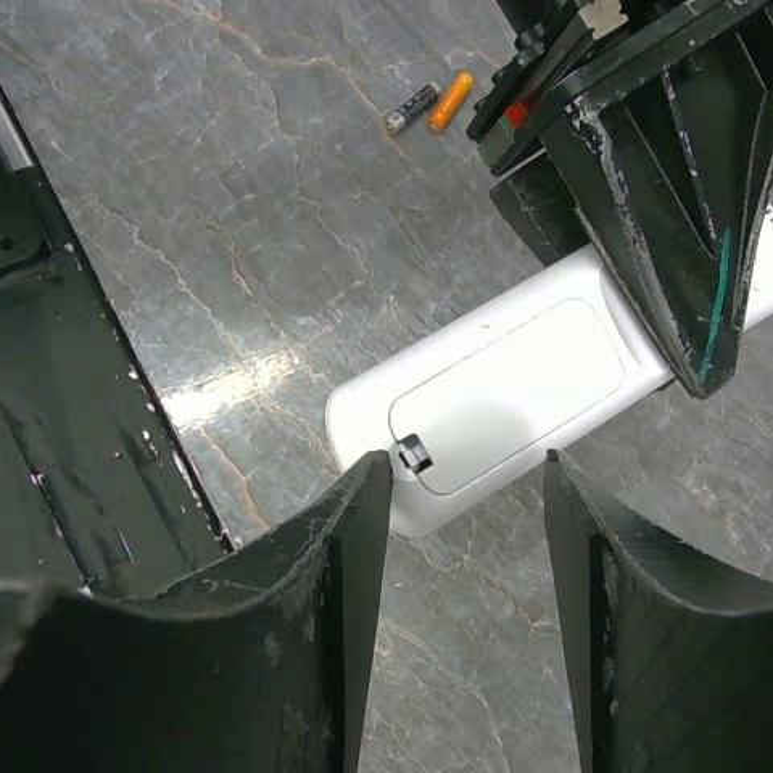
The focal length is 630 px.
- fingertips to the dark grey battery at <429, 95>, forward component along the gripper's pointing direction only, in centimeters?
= 30.0
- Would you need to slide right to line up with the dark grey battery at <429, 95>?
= No.
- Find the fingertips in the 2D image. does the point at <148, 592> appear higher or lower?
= Lower.
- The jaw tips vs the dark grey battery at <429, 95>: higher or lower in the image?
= Lower.
